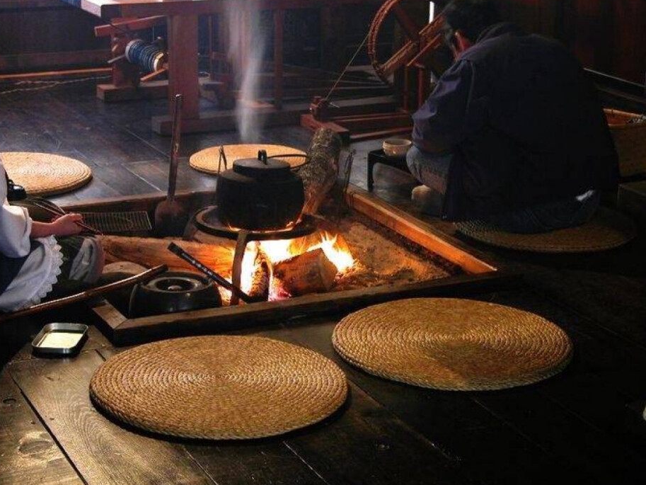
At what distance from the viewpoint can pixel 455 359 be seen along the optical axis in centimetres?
348

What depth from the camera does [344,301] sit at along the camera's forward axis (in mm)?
3913

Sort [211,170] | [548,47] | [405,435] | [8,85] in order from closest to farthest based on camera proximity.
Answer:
[405,435]
[548,47]
[211,170]
[8,85]

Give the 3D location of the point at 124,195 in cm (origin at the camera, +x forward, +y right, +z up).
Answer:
(527, -95, 22)

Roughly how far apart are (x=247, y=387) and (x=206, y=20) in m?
6.31

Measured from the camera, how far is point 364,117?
7058mm

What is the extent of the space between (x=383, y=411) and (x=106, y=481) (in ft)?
2.73

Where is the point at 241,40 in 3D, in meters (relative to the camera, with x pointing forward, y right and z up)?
(8.16, -0.60, 1.49)

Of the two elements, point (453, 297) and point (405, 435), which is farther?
point (453, 297)

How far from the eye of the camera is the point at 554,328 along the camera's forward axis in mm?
3722

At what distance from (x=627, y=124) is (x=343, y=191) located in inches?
54.3

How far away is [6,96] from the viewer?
7.69 m

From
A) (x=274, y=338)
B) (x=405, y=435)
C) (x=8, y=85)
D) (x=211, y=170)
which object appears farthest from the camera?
(x=8, y=85)

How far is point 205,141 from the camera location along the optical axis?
657 centimetres

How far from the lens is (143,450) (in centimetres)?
289

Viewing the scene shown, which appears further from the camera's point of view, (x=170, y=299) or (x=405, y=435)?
(x=170, y=299)

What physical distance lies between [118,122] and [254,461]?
14.9ft

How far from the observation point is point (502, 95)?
4.48 m

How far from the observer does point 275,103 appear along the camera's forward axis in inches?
281

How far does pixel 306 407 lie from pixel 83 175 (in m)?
2.84

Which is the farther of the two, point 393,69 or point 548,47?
point 393,69

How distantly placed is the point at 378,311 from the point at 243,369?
2.14ft

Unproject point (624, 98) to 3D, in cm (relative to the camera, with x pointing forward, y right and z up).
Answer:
(661, 181, 86)
